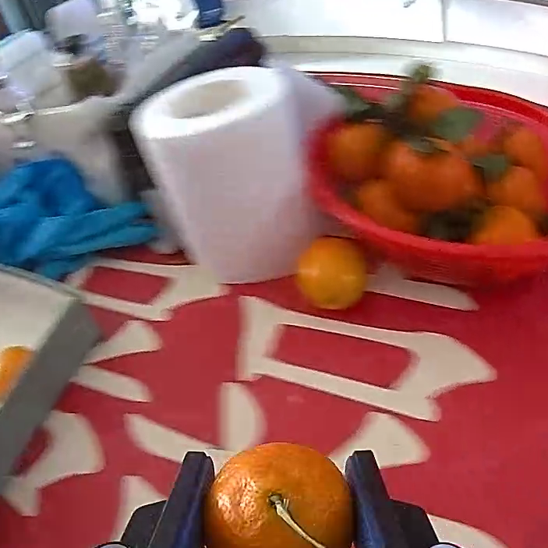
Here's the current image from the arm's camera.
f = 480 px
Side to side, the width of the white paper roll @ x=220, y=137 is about 7.9 centimeters.
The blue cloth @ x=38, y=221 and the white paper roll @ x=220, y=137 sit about 18.1 centimeters from each other.
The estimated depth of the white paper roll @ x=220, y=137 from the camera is 21.7 centimeters.
